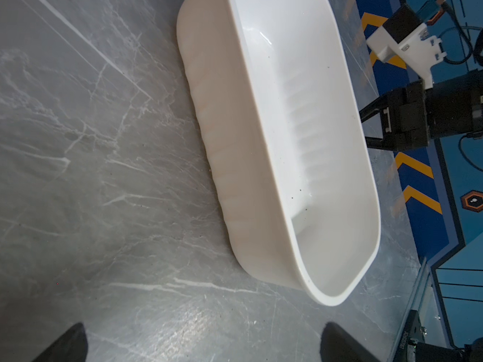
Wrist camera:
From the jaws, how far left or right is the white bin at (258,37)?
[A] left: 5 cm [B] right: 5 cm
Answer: B
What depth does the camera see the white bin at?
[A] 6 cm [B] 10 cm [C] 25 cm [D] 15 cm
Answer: C
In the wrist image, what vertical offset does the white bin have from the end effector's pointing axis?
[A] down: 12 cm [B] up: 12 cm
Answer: B
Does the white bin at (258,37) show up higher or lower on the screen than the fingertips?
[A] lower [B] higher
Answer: B
